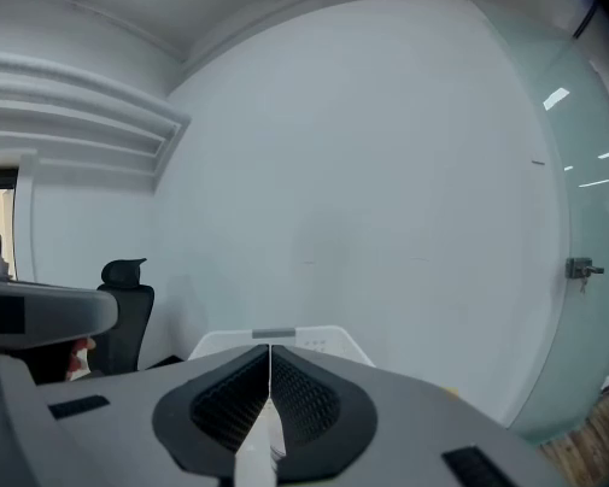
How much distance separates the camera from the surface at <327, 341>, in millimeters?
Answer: 330 mm
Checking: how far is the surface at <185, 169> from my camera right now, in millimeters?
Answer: 1031 mm
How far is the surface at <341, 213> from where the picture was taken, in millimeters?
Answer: 742 mm
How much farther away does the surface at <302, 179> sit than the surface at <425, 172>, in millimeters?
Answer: 152 mm
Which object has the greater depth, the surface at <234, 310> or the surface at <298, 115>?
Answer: the surface at <234, 310>
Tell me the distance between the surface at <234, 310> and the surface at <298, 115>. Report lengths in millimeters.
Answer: 1071 mm
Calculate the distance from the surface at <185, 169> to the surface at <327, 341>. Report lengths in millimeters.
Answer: 1300 mm
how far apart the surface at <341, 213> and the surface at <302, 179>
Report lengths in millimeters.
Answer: 231 mm
